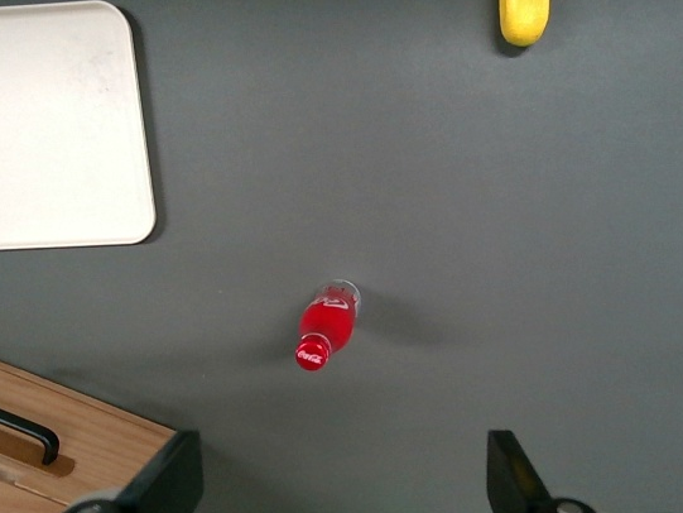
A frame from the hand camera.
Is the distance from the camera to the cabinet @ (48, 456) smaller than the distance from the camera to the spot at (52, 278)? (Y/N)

Y

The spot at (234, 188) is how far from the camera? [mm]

Roughly 593 mm from the viewpoint.

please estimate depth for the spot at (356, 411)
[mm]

About 622 mm from the camera.

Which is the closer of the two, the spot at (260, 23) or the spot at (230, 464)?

The spot at (260, 23) is the nearer one.

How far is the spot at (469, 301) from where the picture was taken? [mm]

Roughly 586 mm from the viewpoint.

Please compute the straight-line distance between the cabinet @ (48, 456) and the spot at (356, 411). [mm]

~345 mm

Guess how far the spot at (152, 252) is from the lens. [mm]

Depth: 615 mm.

